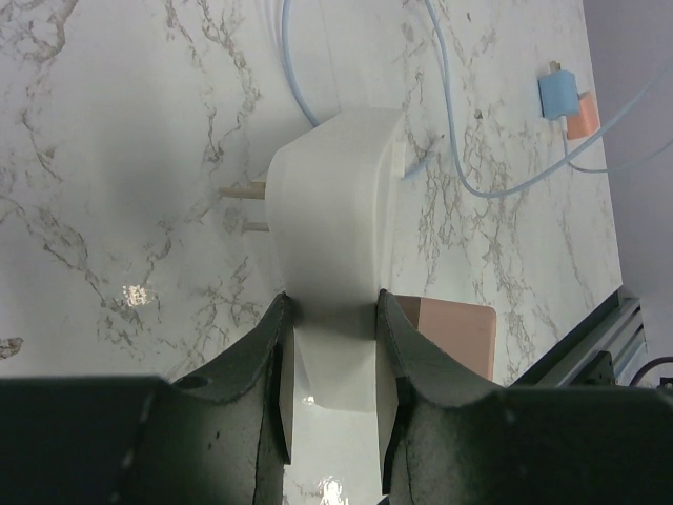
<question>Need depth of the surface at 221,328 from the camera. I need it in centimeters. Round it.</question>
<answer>18cm.</answer>
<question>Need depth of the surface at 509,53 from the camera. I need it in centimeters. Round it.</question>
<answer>39cm.</answer>
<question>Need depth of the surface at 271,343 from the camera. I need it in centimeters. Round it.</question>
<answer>10cm.</answer>
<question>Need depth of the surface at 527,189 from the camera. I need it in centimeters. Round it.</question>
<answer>40cm.</answer>
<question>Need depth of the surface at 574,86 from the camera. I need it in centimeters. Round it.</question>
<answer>43cm.</answer>
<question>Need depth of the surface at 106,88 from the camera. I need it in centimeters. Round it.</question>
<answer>15cm.</answer>
